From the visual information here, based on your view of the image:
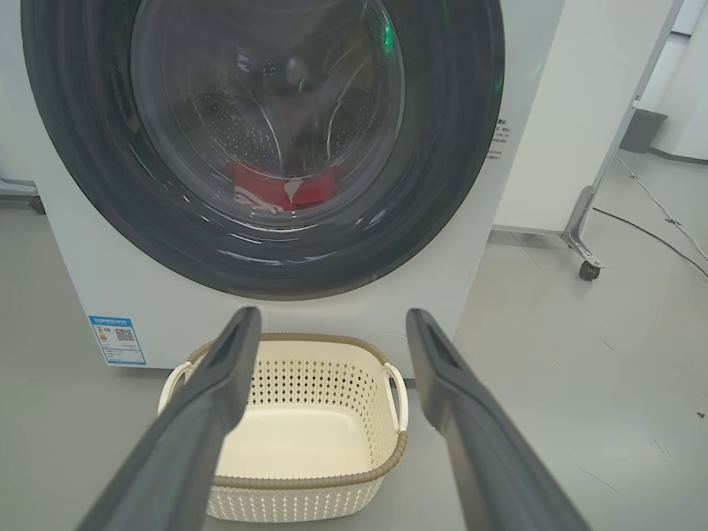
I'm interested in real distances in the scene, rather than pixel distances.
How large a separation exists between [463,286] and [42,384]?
2.301 feet

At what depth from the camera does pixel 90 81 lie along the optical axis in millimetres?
356

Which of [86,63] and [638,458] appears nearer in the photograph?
[86,63]

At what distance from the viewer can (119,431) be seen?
518 millimetres

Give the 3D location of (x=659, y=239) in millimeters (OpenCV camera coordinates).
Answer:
(1185, -100, 1426)

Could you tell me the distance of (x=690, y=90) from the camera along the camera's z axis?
2420mm

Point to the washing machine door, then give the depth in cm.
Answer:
(460, 146), 38.3 cm

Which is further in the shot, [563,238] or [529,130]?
[563,238]

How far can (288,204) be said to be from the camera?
48.1cm

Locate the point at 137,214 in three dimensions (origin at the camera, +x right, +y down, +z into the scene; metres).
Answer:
(-0.250, -0.059, 0.413)

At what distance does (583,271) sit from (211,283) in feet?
3.520

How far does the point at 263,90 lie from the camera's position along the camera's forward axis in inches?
17.23

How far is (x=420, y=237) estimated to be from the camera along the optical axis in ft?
1.412

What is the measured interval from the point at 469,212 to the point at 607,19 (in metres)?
0.777

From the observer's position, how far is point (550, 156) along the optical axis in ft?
3.435

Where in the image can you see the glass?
[265,109]

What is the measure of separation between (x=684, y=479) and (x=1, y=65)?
3.537ft

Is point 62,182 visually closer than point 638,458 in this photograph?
Yes

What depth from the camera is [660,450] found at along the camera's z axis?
2.000 ft
